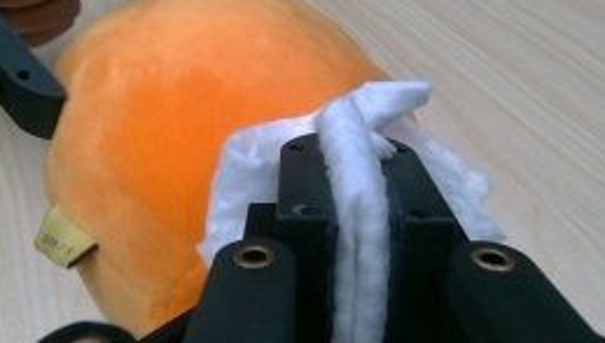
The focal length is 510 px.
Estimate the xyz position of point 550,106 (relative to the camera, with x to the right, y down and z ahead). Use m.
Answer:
(0.131, -0.035, 0.268)

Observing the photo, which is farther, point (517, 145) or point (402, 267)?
point (517, 145)

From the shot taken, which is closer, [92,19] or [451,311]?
[451,311]

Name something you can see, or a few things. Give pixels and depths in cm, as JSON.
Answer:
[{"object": "white wipe", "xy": [358, 208], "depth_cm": 7.9}, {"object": "toy", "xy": [183, 127], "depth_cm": 12.0}]

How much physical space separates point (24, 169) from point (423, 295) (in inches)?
8.88

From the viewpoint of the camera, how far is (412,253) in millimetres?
75

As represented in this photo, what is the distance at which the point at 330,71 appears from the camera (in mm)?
116

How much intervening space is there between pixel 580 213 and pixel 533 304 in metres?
0.190

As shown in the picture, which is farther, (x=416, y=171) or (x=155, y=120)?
(x=155, y=120)

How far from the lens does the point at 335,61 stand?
0.392 feet

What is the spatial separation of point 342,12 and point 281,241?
0.281m

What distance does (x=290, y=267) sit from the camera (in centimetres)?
6.7

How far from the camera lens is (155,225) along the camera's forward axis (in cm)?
10.6

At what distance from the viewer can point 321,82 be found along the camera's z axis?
0.369ft

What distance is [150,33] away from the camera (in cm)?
12.2

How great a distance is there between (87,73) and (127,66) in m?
0.014

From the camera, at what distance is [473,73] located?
0.286 meters

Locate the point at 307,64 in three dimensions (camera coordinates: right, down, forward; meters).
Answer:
(0.001, -0.024, 0.112)
